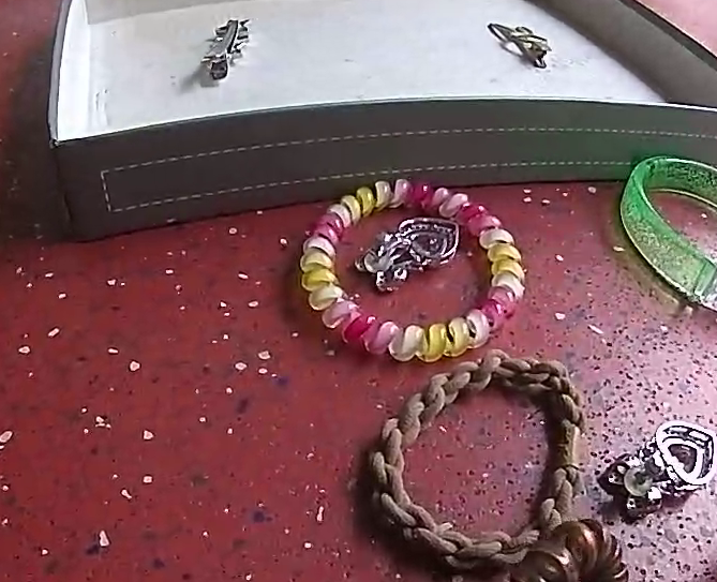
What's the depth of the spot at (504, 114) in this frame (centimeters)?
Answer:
It's 20.6 cm away.
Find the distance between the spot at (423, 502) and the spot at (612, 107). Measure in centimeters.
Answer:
Around 15.5 cm.
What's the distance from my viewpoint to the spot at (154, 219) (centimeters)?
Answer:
Somewhere near 19.6 cm.
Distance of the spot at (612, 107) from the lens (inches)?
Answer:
The spot at (612, 107) sits about 8.5 in away.
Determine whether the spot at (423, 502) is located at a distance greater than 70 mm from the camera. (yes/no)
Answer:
Yes.
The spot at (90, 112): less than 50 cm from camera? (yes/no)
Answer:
Yes.
